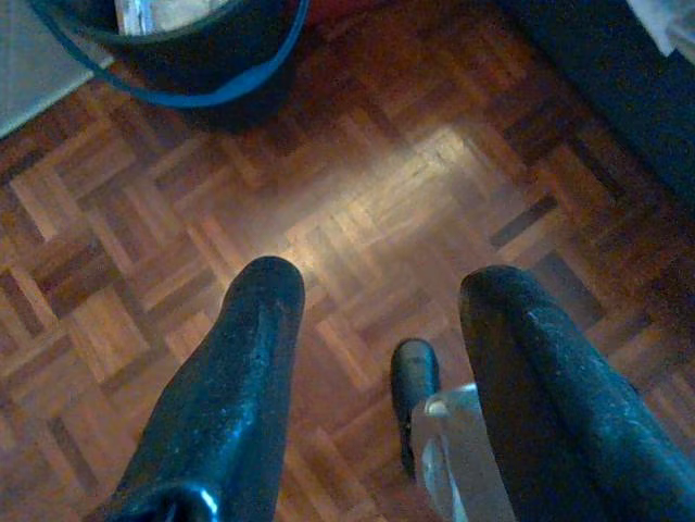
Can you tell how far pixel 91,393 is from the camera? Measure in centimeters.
67.3 centimeters
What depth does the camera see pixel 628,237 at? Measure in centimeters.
67.2 centimeters
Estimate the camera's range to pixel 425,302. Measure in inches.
26.3 inches
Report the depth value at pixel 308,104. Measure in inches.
28.8 inches
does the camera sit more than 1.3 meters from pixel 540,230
no
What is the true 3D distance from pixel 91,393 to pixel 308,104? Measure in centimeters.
57.2 centimeters
